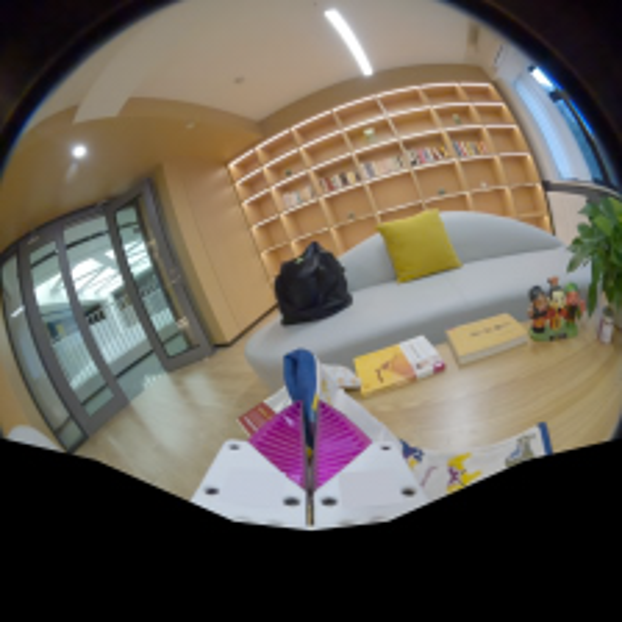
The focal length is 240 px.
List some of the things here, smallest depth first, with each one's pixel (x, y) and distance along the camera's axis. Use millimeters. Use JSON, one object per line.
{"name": "tan book", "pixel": [484, 337], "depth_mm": 472}
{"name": "red book", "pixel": [256, 417], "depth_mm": 496}
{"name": "grey sofa", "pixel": [501, 256], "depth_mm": 1112}
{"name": "black bag", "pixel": [309, 287], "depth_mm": 1123}
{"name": "yellow pillow", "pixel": [417, 245], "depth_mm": 1246}
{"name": "wooden bookshelf", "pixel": [329, 179], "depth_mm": 2659}

